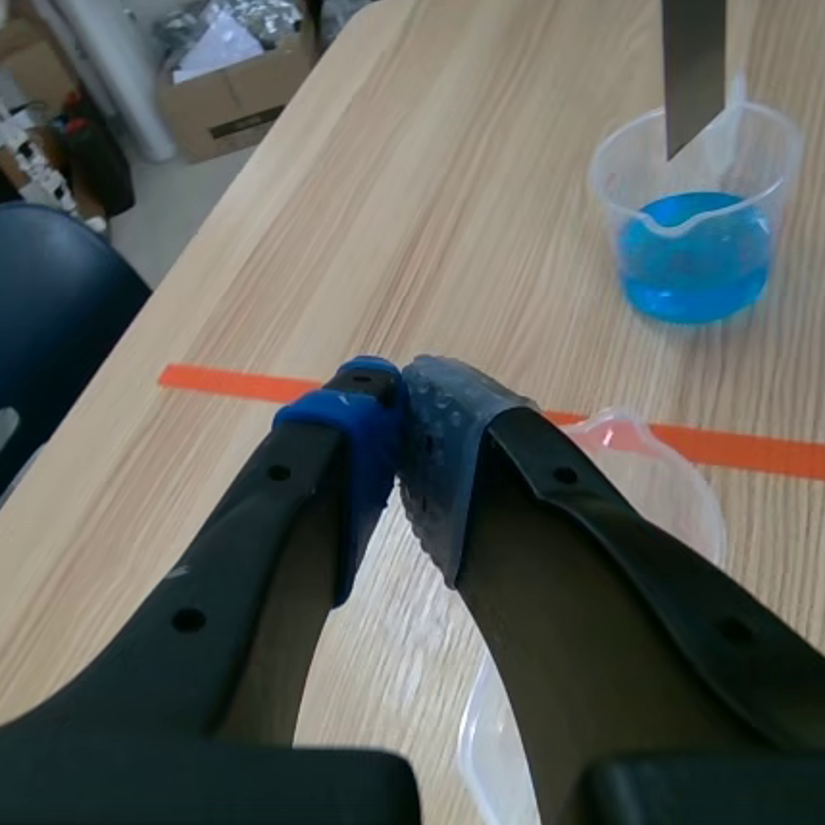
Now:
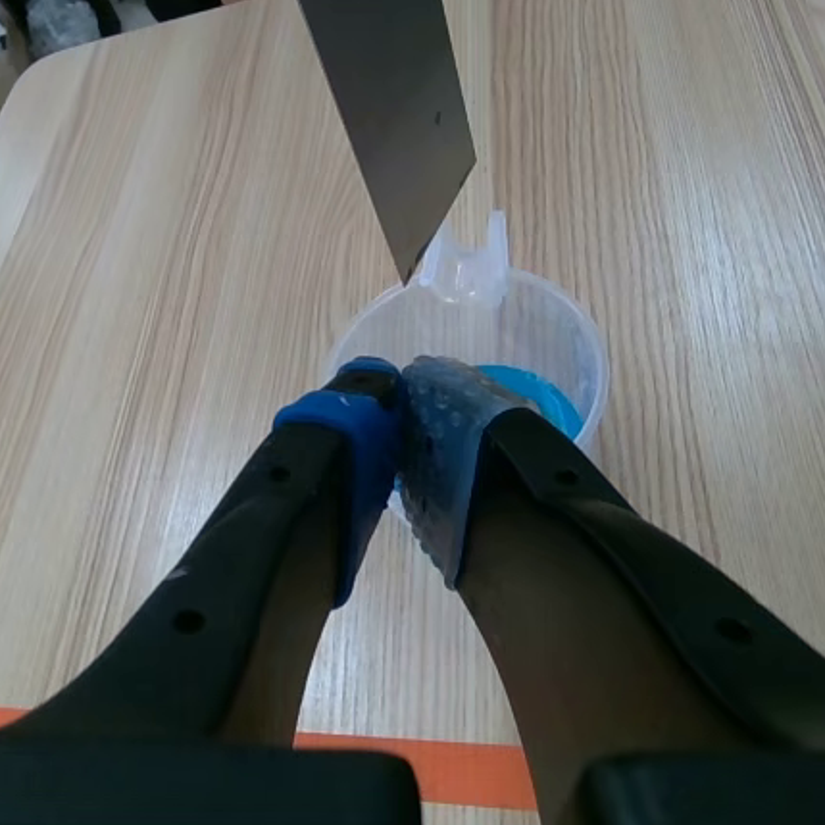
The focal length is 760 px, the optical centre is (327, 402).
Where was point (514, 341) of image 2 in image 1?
[728, 160]
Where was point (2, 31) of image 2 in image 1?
[298, 17]
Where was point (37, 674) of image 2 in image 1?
[331, 365]
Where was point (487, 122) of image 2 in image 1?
[742, 60]
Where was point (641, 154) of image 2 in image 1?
out of view
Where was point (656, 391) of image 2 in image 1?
out of view
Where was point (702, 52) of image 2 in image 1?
out of view
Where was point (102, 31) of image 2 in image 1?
hidden
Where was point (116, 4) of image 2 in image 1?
hidden
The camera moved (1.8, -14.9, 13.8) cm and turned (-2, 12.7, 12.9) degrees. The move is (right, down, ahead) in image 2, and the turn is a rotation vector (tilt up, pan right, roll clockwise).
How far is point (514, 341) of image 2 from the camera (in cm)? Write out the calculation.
Same point in image 1: (728, 160)
Lens distortion: small
Without the rotation = (728, 160) rotated by (2, -12.7, -12.9) degrees = (477, 90)
Shift in y = 90 - 341 = -251 px
Pixels from centre = 90 - 402 = -312 px
Depth = (focal length × move down - pixels from centre × move ahead) / shift = (760 × (-14.9) - (-312) × 13.8) / (-251) = (-11324 - (-4305.6)) / (-251) = -7018.4 / (-251) = 28.0 cm
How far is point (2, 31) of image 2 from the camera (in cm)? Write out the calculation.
Same point in image 1: (298, 17)
Lens distortion: small
Without the rotation = (298, 17) rotated by (2, -12.7, -12.9) degrees = (28, 1)
Shift in y = 1 - 31 = -30 px
Pixels from centre = 1 - 402 = -401 px
Depth = (focal length × move down - pixels from centre × move ahead) / shift = (760 × (-14.9) - (-401) × 13.8) / (-30) = (-11324 - (-5533.8)) / (-30) = -5790.2 / (-30) = 193.0 cm
